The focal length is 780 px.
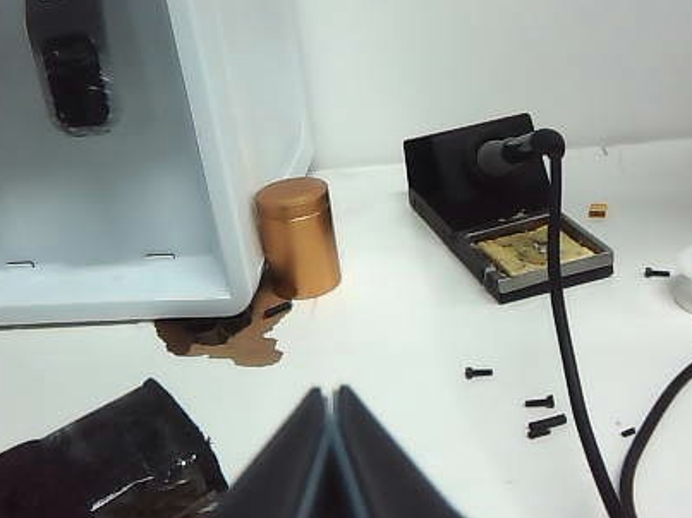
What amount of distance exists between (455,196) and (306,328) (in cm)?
14.7

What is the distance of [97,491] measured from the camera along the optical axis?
0.304 meters

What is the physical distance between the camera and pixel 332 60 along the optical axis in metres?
0.688

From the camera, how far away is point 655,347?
0.403 m

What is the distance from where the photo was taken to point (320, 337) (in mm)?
446

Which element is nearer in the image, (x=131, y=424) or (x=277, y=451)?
(x=277, y=451)

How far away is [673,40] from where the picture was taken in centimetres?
64.4

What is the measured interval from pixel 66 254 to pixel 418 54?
340 mm

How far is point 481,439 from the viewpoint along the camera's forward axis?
35.8 cm

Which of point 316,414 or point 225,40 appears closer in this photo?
point 316,414

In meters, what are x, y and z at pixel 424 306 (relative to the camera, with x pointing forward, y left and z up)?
(0.461, -0.046, -0.027)

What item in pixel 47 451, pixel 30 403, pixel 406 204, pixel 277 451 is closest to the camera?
pixel 277 451

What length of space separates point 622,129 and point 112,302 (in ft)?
1.502

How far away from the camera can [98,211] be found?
0.530 meters

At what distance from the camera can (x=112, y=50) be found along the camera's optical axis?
0.468 m

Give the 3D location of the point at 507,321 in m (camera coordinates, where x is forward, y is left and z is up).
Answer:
(0.435, -0.088, -0.034)

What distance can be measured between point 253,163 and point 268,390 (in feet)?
0.514

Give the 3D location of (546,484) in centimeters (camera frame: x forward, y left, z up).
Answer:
(33.1, -8.2, -9.2)

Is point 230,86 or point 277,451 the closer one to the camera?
point 277,451

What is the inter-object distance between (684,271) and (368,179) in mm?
268

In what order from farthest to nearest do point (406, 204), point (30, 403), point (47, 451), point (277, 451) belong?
point (406, 204), point (30, 403), point (47, 451), point (277, 451)

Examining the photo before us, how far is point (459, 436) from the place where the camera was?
363 mm

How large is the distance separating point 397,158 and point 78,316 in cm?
32.7
